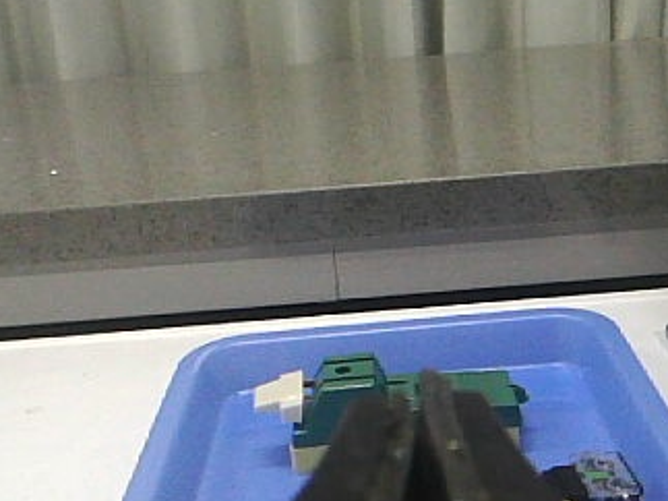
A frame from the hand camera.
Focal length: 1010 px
(1) Which is nearer to the camera, would you say: the surface at x=340, y=274 or the surface at x=499, y=7? Answer in a sentence.
Solution: From the camera's viewpoint, the closer of the surface at x=340, y=274 and the surface at x=499, y=7 is the surface at x=340, y=274.
(2) which is deeper the surface at x=152, y=278 or the surface at x=580, y=441
Answer in a sentence.
Solution: Looking at the surface at x=152, y=278 and the surface at x=580, y=441, the one further back is the surface at x=152, y=278.
(3) How far does the surface at x=152, y=278 sit from the surface at x=499, y=7? Answer in a sentence.
Solution: The real-world distance between the surface at x=499, y=7 and the surface at x=152, y=278 is approximately 28.6 inches.
(4) How far away from the viewer does the surface at x=400, y=419 sit? Answer in a sentence.
Solution: Seen from the camera, the surface at x=400, y=419 lies at a depth of 4.4 inches.
